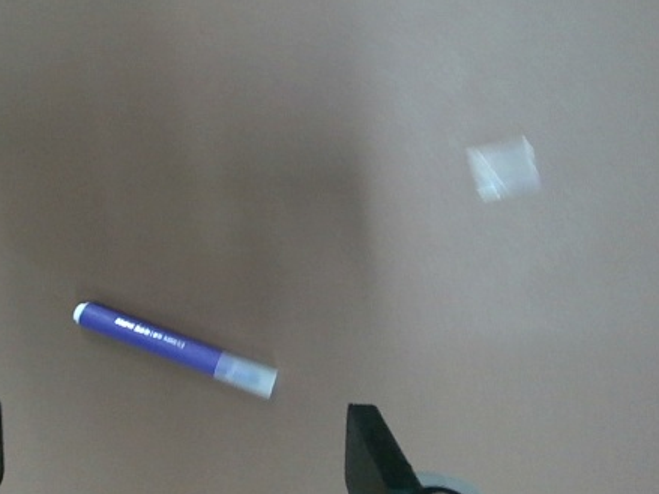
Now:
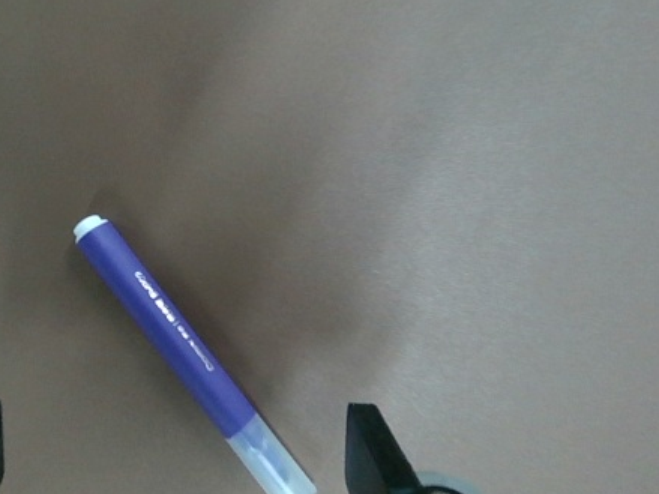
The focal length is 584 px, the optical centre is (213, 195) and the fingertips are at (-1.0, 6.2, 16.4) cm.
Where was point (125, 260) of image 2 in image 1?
[107, 317]
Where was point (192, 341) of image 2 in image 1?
[166, 337]
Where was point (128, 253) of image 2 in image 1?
[109, 312]
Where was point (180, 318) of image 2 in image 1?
[155, 329]
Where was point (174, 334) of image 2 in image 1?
[150, 339]
